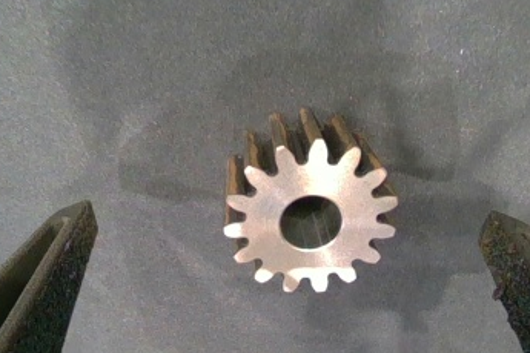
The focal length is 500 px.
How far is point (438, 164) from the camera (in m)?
0.141
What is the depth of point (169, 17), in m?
0.119
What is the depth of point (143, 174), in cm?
14.0
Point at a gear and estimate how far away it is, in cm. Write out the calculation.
Pixel: (311, 192)
Endpoints: (226, 196), (395, 205)
Size in pixels = √((395 - 226)² + (205 - 196)²) = 169 px
Physical size ≈ 4.0 cm
Depth = focal length · physical size / size in pixels = 500 · 4.0 / 169 = 11.8 cm
